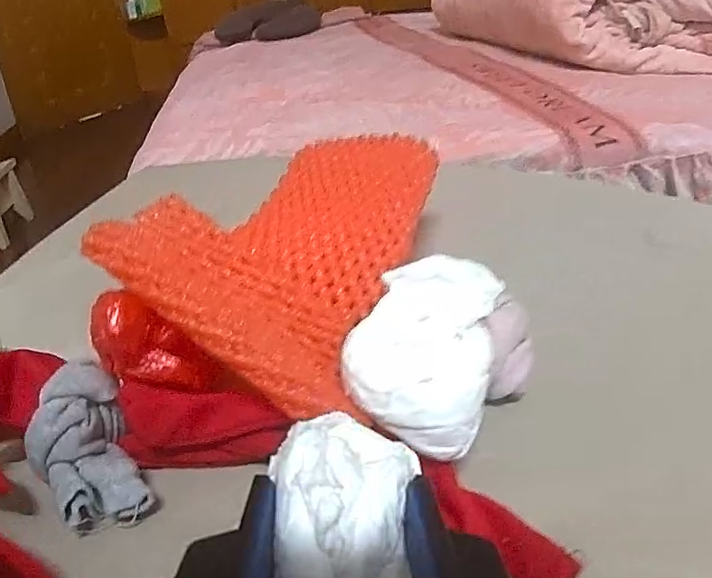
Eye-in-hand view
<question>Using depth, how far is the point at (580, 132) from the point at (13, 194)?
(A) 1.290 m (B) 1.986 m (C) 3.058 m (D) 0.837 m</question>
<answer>B</answer>
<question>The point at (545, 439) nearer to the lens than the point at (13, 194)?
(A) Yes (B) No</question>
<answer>A</answer>
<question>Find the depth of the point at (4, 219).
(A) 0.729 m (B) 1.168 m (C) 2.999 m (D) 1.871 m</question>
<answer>D</answer>
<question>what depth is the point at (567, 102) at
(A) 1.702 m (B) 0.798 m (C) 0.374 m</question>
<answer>B</answer>
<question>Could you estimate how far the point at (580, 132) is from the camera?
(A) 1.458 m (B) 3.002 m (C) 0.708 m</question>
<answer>C</answer>
